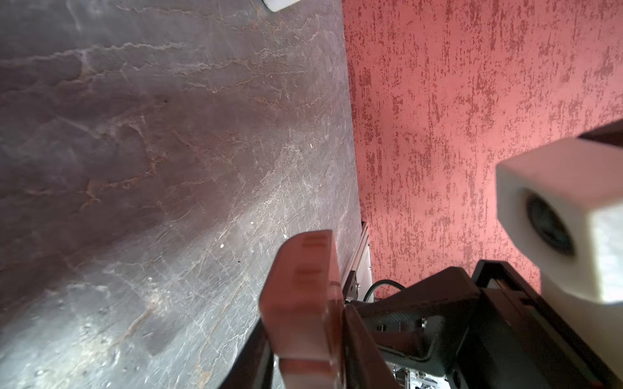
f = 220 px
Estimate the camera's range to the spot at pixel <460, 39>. 48.2 centimeters
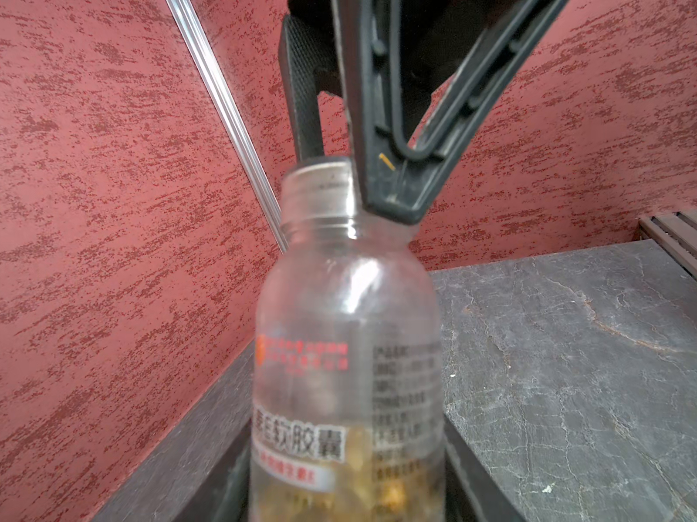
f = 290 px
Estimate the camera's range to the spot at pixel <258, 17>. 59.9 centimeters
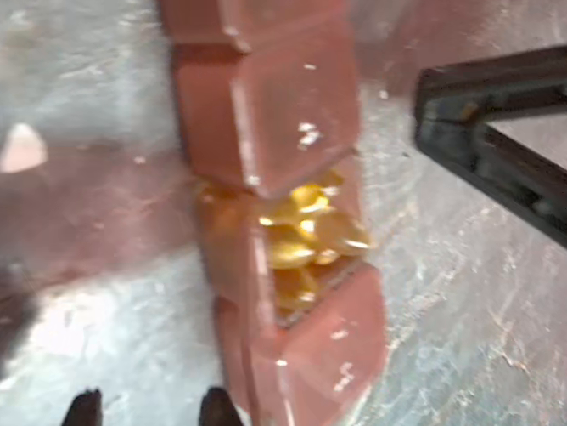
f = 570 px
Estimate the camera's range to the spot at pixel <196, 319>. 14.3 centimeters
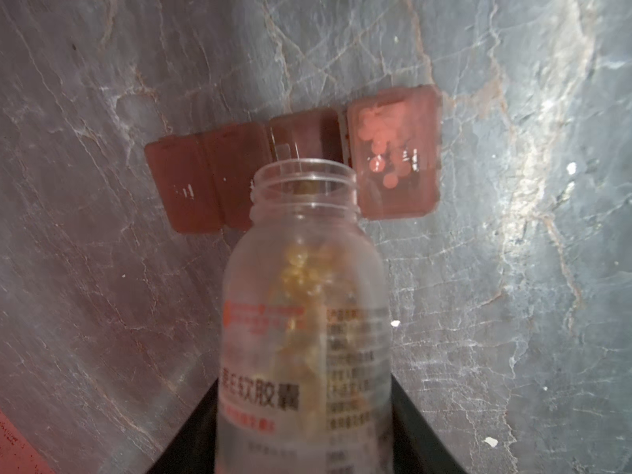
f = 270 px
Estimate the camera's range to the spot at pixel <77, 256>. 18.3 centimeters
